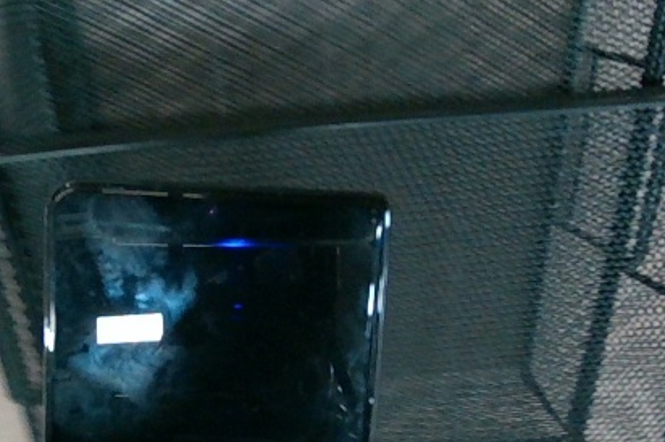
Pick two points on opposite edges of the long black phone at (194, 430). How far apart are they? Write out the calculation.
True size ~ 6.8 cm
Opposite edges: (45, 426), (369, 436)
Size in pixels = sqrt((369 - 45)**2 + (436 - 426)**2) = 324 px
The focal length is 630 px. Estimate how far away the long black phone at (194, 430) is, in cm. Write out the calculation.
Depth = focal length * true size / size in pixels = 630 * 6.8 / 324 = 13.2 cm
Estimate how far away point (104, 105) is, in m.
0.30
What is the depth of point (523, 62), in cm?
30.3
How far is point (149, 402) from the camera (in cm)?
12.9
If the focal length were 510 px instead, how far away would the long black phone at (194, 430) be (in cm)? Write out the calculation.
Depth = focal length * true size / size in pixels = 510 * 6.8 / 324 = 10.7 cm
